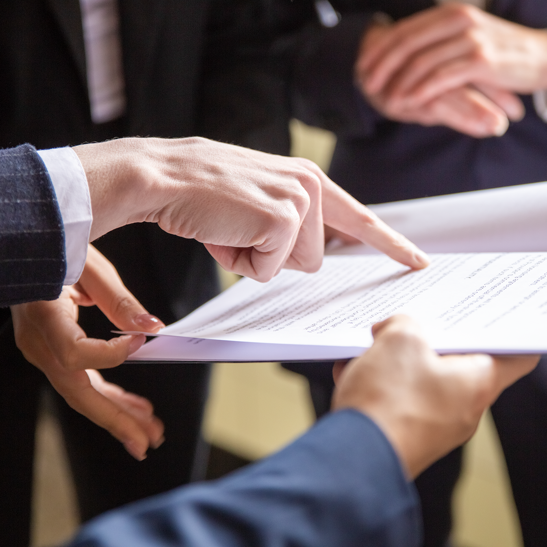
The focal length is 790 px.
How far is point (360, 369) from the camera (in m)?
0.384
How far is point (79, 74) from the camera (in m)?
0.644
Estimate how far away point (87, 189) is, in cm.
45.0
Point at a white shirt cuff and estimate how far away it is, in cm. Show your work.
Location: (70, 205)
Edge pixels: (63, 148), (79, 277)
Span in the image = √((79 - 63)² + (277 - 148)²) = 130 px
Actual span ≈ 7.4 cm
Distance from the camera = focal length · actual span / span in the image = 790 · 7.4 / 130 = 45.0 cm
